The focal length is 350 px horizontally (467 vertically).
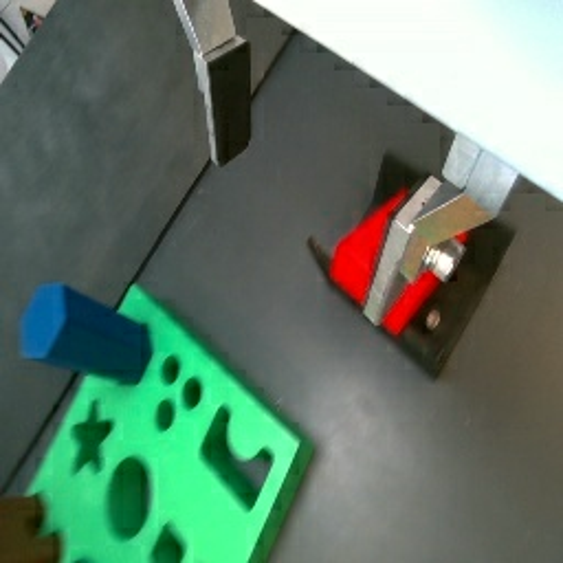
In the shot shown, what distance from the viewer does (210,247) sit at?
0.42 m

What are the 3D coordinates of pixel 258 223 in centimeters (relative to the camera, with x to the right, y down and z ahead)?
(-1.9, -5.3, 40.0)

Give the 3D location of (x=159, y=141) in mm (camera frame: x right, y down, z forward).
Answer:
(-143, -132, 426)

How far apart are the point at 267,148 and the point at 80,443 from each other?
12.70 inches

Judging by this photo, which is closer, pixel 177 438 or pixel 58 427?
pixel 177 438

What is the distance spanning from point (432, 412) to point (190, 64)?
393 mm

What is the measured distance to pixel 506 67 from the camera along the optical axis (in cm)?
6.1

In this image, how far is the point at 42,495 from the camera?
348 millimetres

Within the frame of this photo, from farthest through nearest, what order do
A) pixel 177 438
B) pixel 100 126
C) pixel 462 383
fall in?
pixel 100 126, pixel 177 438, pixel 462 383

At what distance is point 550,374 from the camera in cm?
26.2

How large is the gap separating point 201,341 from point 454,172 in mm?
298

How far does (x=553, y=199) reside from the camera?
29.4 centimetres

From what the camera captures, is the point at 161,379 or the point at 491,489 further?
the point at 161,379

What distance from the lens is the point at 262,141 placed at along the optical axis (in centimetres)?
43.0

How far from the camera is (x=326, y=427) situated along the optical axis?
1.028 feet

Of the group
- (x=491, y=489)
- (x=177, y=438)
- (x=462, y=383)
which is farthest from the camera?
(x=177, y=438)

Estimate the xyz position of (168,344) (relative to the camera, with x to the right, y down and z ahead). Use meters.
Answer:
(-0.106, 0.045, 0.341)

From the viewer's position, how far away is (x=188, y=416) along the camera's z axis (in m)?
0.31

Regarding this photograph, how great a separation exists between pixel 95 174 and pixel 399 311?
0.37 metres

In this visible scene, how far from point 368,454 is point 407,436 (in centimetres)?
3.5

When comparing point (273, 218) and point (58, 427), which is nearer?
point (273, 218)

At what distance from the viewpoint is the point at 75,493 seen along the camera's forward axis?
33.4 centimetres

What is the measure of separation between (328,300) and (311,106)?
0.616ft
